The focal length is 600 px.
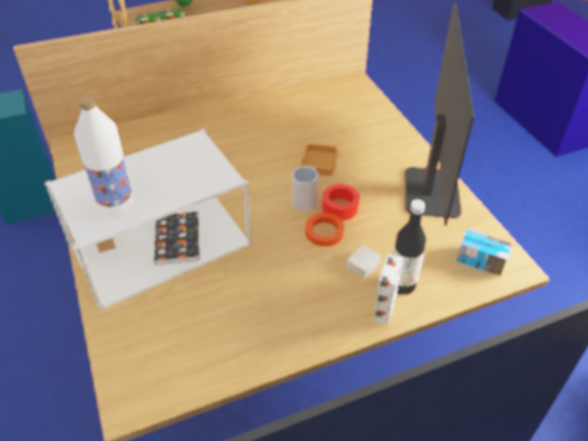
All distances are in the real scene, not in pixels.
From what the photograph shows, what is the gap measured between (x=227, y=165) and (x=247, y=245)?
255mm

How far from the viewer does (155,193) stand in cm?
152.3

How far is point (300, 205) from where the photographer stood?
5.955 ft

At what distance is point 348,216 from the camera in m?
1.785

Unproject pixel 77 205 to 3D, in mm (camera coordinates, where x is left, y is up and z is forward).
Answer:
(530, 37, 1492)

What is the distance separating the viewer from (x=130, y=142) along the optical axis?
6.736 ft

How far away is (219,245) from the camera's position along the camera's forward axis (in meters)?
1.710

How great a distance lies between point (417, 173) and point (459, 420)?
76.0 cm

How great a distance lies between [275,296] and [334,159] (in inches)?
22.07

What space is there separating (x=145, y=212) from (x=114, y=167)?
0.517 feet

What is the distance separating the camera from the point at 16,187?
8.369ft

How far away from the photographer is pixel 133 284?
1.615 m

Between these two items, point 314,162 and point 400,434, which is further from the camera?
point 314,162

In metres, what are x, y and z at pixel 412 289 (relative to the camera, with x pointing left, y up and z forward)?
(-0.314, -0.181, 1.592)

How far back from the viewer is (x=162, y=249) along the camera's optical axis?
5.507ft

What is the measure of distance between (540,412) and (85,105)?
5.039ft

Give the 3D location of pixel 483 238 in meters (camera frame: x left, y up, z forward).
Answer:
(-0.522, -0.049, 1.646)

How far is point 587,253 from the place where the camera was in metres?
2.552

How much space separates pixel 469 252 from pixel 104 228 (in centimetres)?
95.2
